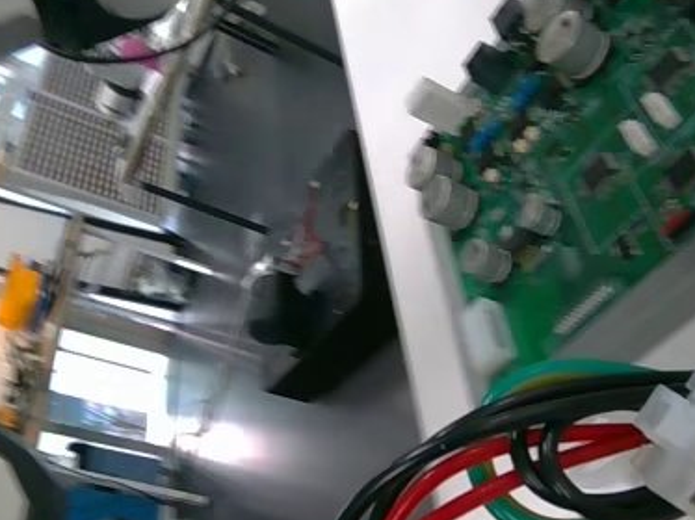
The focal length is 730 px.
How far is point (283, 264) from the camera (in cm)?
221.3
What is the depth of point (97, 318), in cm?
394.7
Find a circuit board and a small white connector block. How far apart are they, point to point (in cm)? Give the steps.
Circuit board: at (682, 56), depth ≈ 20.8 cm
Small white connector block: at (435, 104), depth ≈ 29.5 cm
Difference in the image plane ≈ 6.2 cm
Depth difference = 29.5 - 20.8 = 8.7 cm
Distance = √(difference in the image plane² + depth difference²) = √(6.2² + 8.7²) = 10.7 cm
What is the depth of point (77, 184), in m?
3.640
